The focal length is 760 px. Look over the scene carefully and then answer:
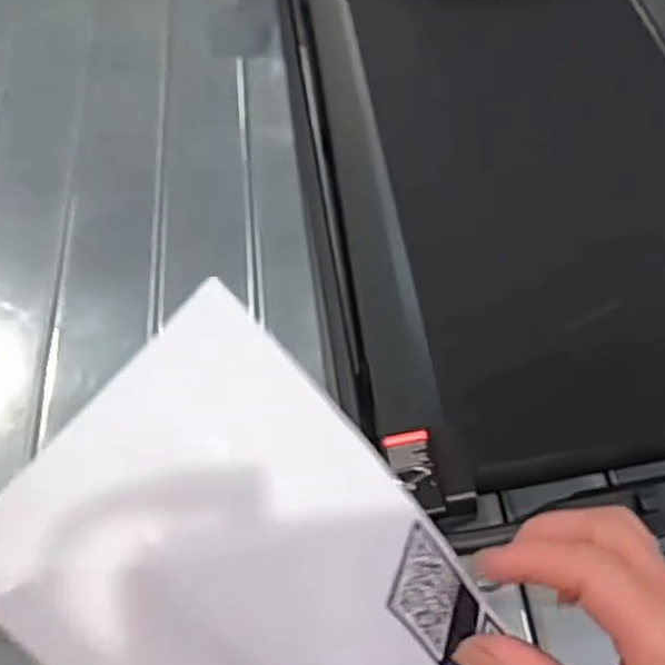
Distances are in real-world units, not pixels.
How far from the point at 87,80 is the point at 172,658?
101.6cm

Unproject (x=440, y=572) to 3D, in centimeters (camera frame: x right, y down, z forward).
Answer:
(3.9, 8.3, 26.7)

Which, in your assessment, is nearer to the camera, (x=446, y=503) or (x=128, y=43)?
(x=446, y=503)

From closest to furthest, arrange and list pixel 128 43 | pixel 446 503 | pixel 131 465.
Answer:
pixel 131 465
pixel 446 503
pixel 128 43

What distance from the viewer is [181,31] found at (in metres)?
1.161

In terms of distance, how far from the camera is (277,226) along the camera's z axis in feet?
2.916

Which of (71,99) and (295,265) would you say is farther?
(71,99)

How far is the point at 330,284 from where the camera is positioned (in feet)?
2.534

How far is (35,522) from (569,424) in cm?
61.2

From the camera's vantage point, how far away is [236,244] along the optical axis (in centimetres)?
88.1

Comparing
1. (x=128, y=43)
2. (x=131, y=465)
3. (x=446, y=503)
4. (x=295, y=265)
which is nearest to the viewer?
(x=131, y=465)

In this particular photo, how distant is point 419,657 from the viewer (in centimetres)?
24.4

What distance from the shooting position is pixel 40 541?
189mm

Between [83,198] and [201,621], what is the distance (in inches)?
32.20

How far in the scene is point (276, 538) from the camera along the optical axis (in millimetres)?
219

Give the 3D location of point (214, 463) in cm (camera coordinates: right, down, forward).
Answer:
(-3.0, 3.4, 21.3)

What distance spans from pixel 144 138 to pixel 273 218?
228 mm

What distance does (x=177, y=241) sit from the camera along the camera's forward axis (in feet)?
2.926

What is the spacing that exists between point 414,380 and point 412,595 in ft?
1.375

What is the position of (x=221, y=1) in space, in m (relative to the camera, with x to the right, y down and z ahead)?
(-0.166, -0.520, 1.211)

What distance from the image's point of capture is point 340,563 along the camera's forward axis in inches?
9.10

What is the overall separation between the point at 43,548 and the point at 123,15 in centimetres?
115.5
